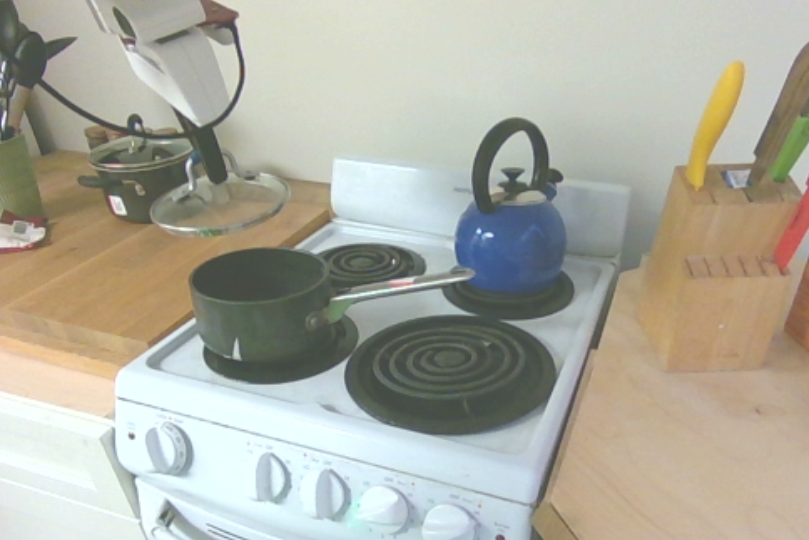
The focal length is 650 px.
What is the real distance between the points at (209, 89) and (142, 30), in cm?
6.7
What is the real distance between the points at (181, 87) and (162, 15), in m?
0.057
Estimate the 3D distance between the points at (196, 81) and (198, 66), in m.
0.013
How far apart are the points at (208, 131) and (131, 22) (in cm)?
15.1
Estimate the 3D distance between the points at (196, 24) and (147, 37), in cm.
4.5
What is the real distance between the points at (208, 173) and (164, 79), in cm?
12.1
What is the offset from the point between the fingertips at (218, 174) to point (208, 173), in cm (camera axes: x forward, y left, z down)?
-1.6, 0.6, 0.3
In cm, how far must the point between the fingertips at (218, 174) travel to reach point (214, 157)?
2.7
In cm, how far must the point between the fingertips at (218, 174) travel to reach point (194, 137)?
5.8
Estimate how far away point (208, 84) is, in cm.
58.8
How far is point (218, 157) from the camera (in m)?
0.716
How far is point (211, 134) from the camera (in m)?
0.694
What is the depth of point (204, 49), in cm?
57.6
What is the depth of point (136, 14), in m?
0.544
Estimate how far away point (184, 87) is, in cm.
57.8
